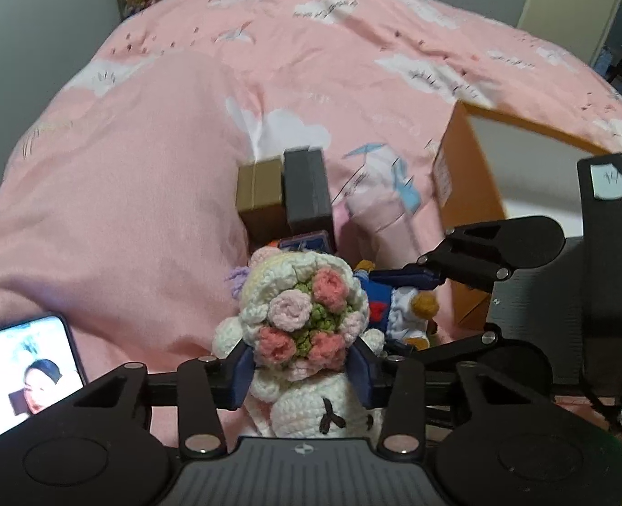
From the viewpoint, the spot at pixel (530,95) is farther than the spot at pixel (405,373) by approximately 15.4 inches.
Straight-line distance, the spot at pixel (563,177) to the spot at pixel (236,126): 17.5 inches.
The spot at pixel (553,317) sits 5.5 inches from the camera.
